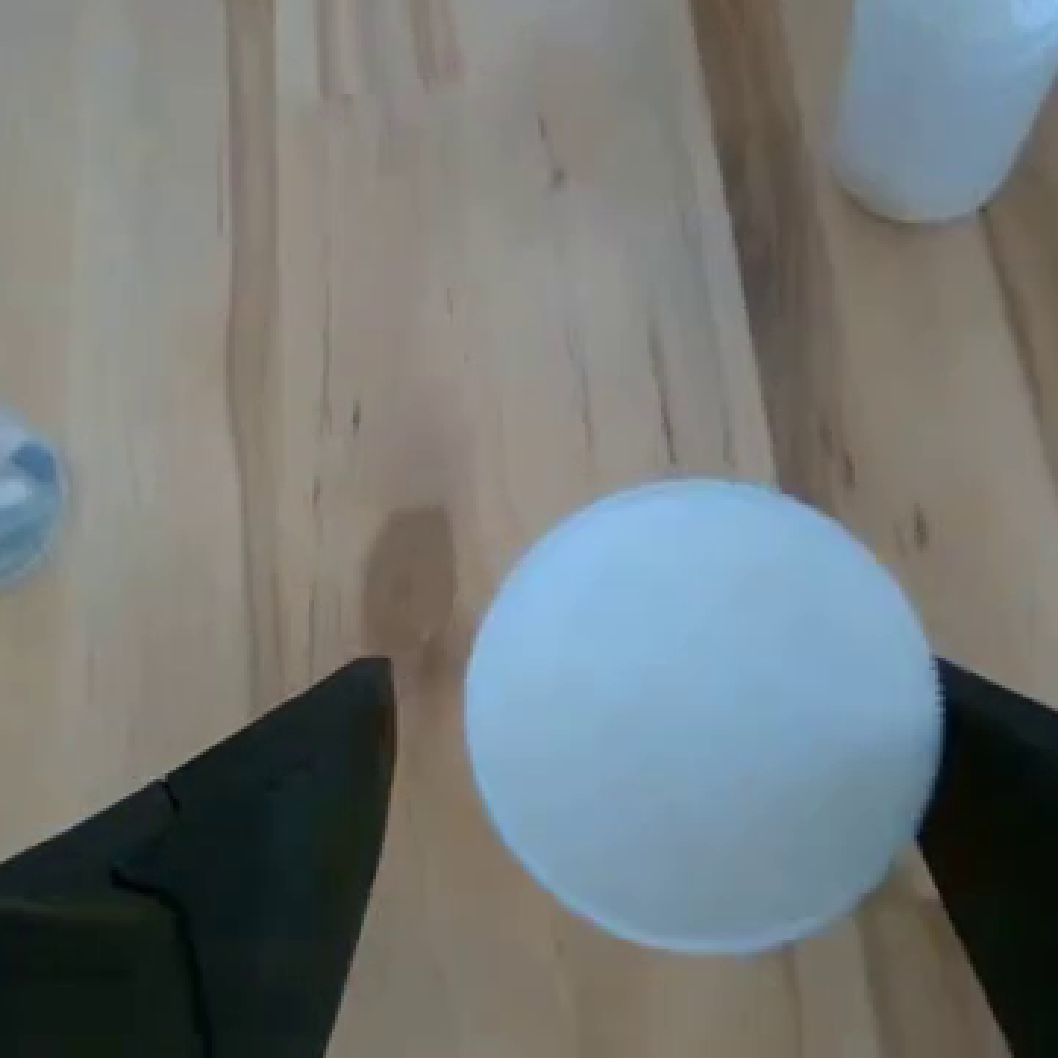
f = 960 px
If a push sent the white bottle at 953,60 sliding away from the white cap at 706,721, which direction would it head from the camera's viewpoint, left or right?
right

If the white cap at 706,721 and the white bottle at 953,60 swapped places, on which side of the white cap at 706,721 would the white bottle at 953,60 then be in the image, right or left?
left

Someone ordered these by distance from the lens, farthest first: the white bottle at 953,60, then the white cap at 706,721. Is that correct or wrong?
correct

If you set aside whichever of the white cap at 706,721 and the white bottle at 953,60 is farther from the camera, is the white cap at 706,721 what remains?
yes

